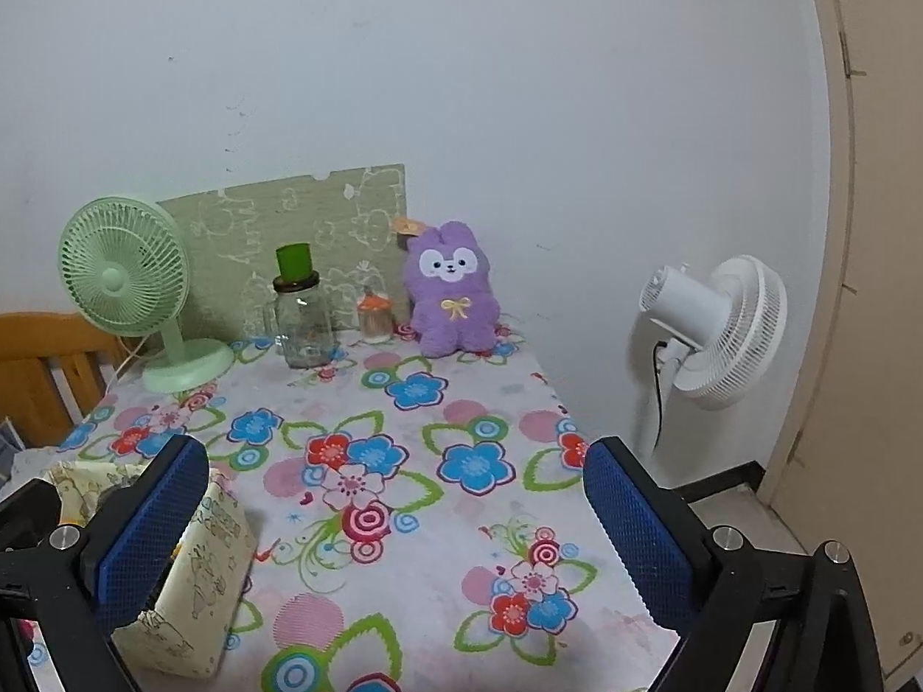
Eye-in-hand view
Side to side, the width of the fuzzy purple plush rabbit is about 0.124 meters.
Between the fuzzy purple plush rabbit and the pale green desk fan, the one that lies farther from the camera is the fuzzy purple plush rabbit.
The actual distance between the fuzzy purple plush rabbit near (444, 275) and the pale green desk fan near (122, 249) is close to 0.477 meters.
